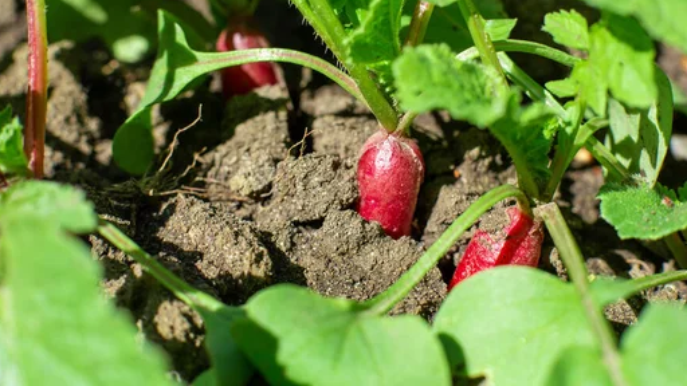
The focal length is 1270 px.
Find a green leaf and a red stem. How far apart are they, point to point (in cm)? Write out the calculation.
Green leaf: at (164, 90), depth: about 40.8 cm
Red stem: at (32, 24), depth: about 40.2 cm
Offset in the image plane: about 4.6 cm
Depth offset = 40.8 - 40.2 = 0.6 cm
Total distance = sqrt(offset in the image plane^2 + depth offset^2) = sqrt(4.6^2 + 0.6^2) = 4.6 cm
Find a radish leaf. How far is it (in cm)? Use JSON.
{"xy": [660, 208], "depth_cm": 36.0}
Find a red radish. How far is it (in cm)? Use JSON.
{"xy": [389, 181], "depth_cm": 38.9}
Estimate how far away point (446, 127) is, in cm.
45.2
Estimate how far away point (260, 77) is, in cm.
45.0
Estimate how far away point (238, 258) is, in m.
0.37
